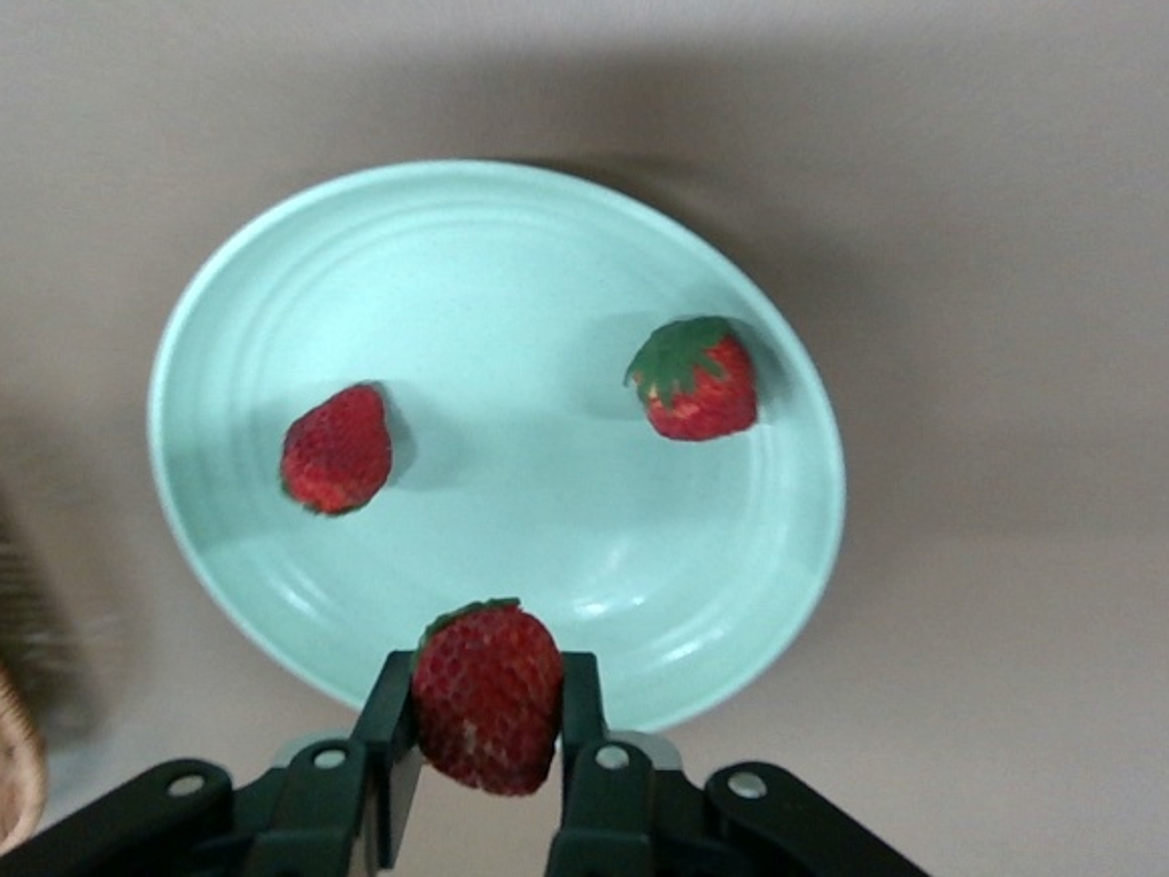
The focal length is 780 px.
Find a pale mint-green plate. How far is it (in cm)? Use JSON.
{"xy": [494, 291], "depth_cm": 21.2}
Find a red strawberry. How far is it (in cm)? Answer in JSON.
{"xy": [488, 664], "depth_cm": 14.4}
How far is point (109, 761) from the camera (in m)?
0.34
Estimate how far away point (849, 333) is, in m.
0.21
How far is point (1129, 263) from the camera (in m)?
0.19
